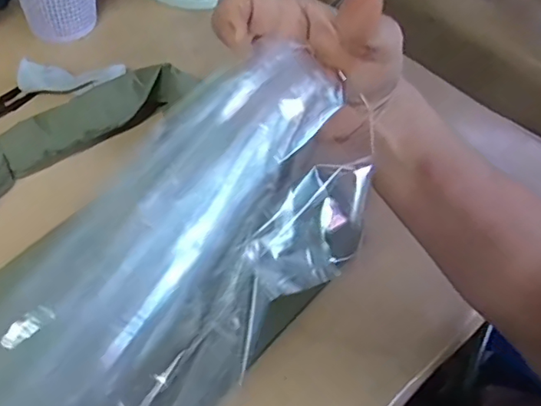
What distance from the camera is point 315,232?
0.274m

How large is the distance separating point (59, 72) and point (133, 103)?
10.9 cm

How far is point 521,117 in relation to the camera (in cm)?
75.7

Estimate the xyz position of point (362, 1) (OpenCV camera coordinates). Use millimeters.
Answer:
(39, -91, 242)

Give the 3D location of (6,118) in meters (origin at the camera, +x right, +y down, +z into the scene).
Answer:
(-0.276, -0.088, 0.504)

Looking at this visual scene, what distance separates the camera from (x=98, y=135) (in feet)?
1.558

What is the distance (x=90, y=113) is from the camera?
46.4cm

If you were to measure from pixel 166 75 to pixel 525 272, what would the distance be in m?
0.335

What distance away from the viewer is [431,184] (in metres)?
0.353

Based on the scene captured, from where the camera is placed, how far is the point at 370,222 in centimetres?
41.3

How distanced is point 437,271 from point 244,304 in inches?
8.67

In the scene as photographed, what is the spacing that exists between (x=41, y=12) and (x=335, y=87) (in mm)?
408

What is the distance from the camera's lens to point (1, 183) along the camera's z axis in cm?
44.2

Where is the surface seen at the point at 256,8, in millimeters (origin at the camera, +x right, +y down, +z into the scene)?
(-9, -102, 274)

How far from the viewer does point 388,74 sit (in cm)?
30.6

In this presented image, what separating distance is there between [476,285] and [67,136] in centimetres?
35.2

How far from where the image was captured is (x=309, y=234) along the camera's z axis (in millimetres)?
271

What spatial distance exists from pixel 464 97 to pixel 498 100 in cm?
17.2
